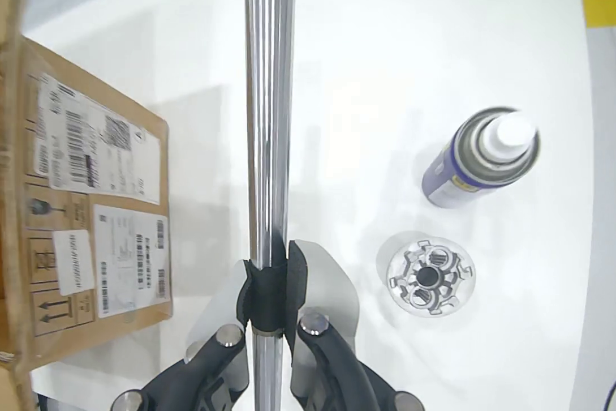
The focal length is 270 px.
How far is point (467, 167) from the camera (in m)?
0.15
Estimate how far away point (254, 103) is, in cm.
9.0
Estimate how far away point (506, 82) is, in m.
0.22
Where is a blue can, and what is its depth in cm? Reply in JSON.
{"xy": [495, 146], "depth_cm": 13.6}
